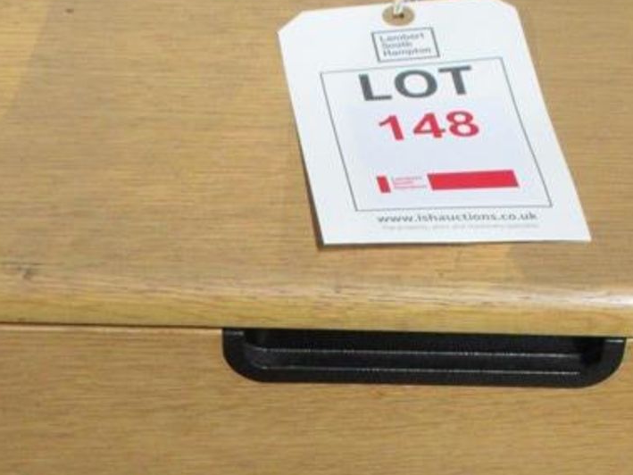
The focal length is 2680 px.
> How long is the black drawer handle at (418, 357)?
16.1 centimeters
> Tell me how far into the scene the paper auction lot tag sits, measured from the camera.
112.5 centimeters
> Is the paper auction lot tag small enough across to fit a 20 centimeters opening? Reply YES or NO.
YES
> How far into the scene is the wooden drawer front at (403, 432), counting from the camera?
111.9 centimeters
